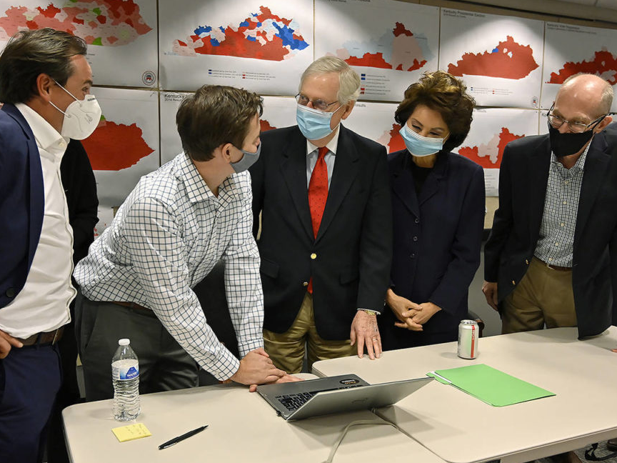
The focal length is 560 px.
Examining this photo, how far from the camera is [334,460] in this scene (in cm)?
129

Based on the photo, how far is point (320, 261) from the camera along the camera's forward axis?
213cm

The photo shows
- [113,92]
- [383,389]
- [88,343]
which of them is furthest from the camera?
[113,92]

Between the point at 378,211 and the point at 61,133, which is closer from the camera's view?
the point at 61,133

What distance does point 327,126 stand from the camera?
2.13 m

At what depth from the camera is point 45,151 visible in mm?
1557

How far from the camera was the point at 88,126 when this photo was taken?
1.71m

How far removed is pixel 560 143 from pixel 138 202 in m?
1.63

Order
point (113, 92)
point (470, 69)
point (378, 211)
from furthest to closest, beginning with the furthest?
point (470, 69), point (113, 92), point (378, 211)

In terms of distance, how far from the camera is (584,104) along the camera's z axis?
2138 millimetres

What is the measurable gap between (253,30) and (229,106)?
1.80 metres

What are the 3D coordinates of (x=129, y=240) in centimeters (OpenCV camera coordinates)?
(-49, 2, 153)

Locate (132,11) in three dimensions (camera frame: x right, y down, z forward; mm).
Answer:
(-905, -1133, 2892)

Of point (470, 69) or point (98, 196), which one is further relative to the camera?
point (470, 69)

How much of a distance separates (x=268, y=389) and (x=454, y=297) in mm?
909

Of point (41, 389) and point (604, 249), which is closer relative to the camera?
point (41, 389)

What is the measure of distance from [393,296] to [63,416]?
1.25 m

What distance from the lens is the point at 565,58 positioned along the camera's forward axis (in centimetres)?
431

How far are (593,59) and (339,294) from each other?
11.4 feet

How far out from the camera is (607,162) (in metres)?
2.20

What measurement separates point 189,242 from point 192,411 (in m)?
0.48

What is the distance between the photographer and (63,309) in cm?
159

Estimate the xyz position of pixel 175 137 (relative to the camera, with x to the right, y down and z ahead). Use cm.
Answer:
(-73, -52, 310)
